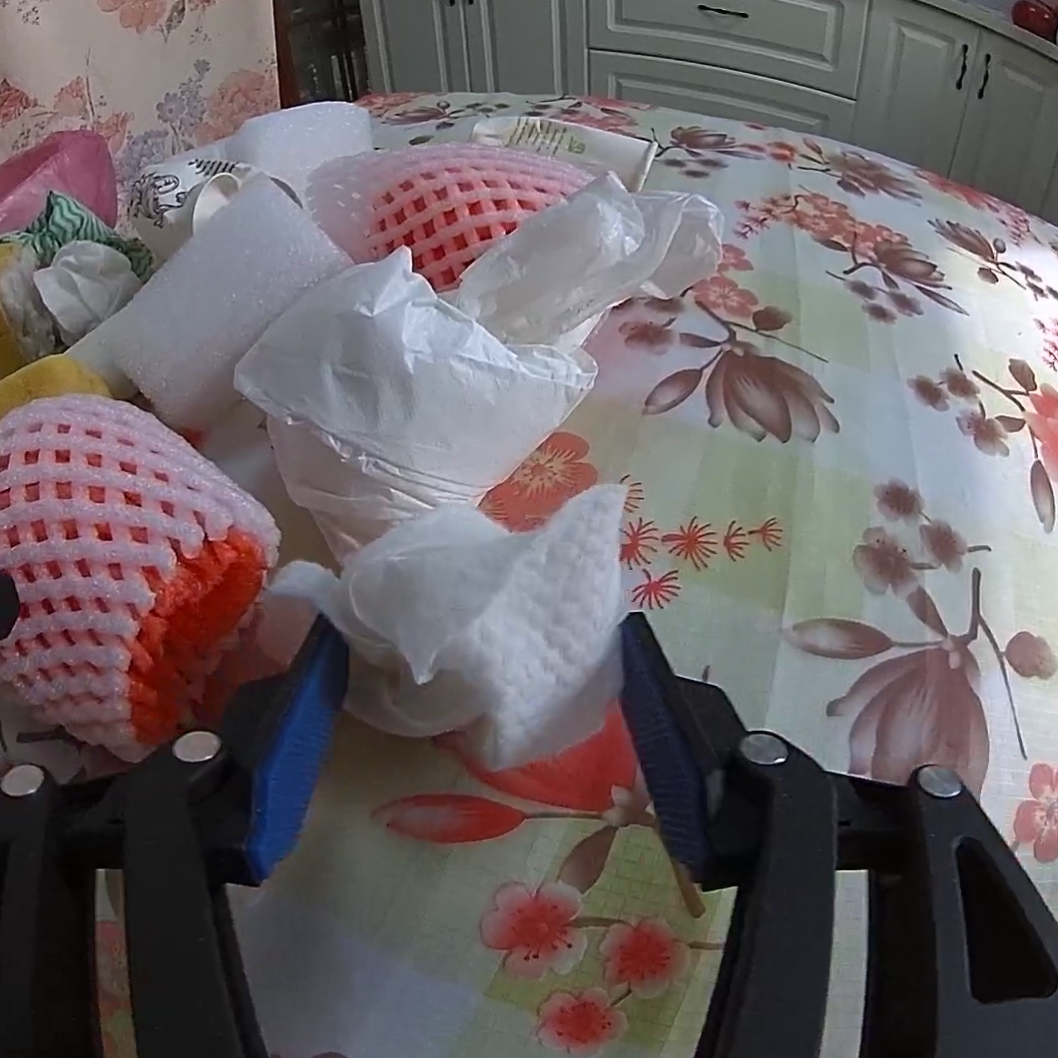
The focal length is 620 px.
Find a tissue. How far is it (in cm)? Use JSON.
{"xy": [486, 632], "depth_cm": 9.2}
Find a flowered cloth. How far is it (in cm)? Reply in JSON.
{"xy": [952, 492], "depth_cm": 16.2}
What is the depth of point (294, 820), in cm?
7.9
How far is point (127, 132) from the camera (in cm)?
49.0
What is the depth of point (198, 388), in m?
0.187
